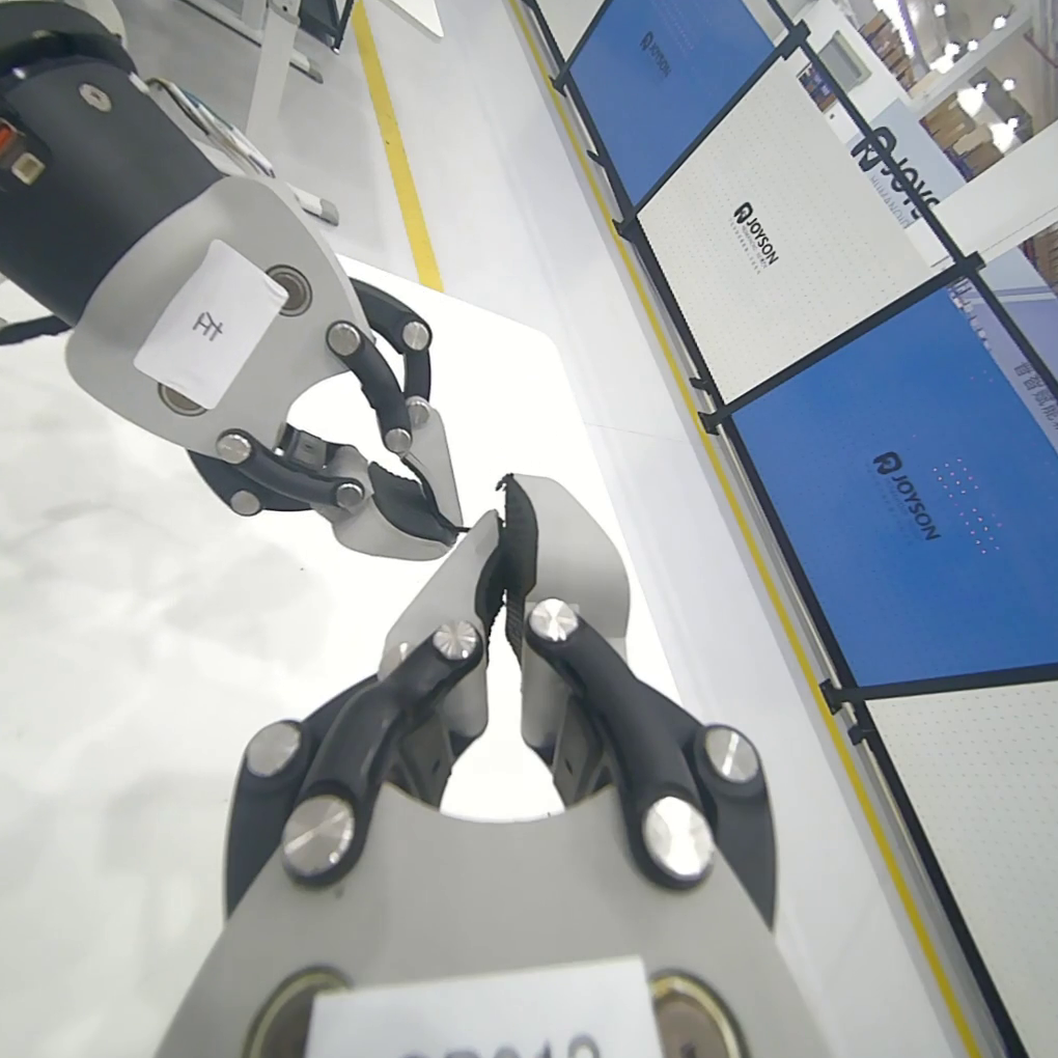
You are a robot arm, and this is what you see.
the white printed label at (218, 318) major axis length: 4.0cm
